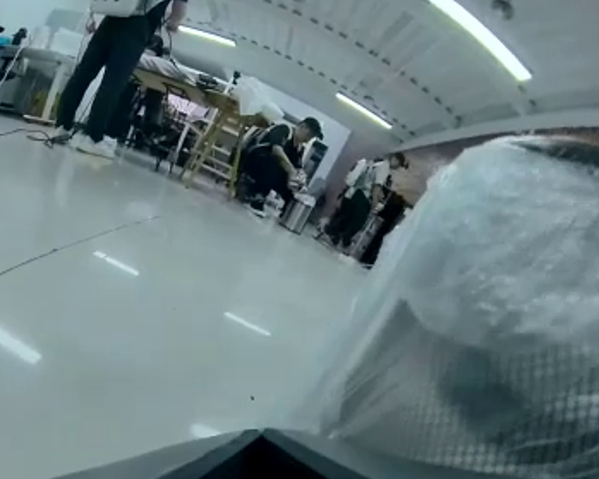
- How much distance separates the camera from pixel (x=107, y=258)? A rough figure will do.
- It's roughly 37 cm from the lens.
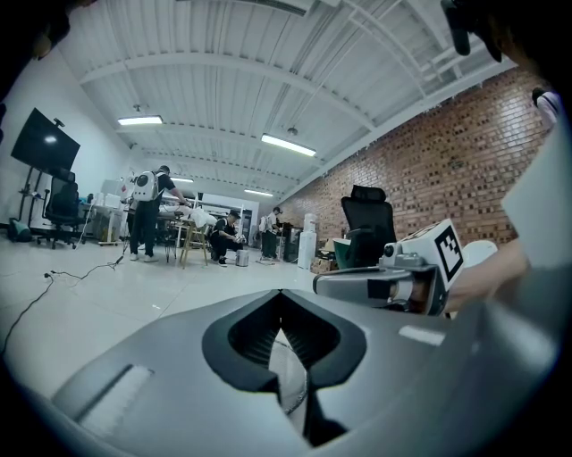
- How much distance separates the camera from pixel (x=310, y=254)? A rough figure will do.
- It's roughly 301 cm from the lens.
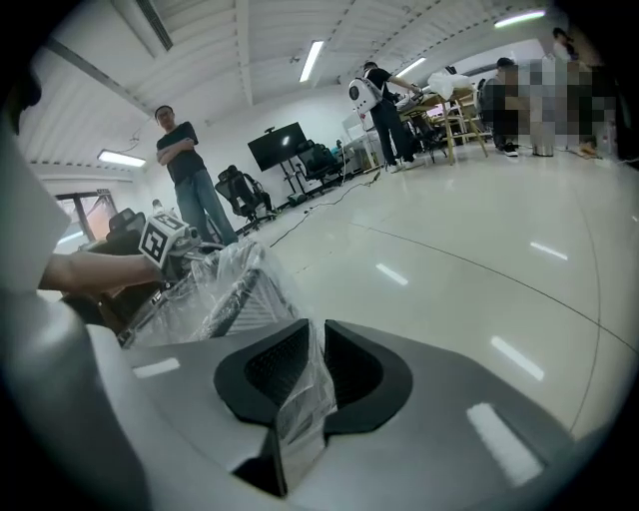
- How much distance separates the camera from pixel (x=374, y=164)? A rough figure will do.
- It's roughly 298 cm from the lens.
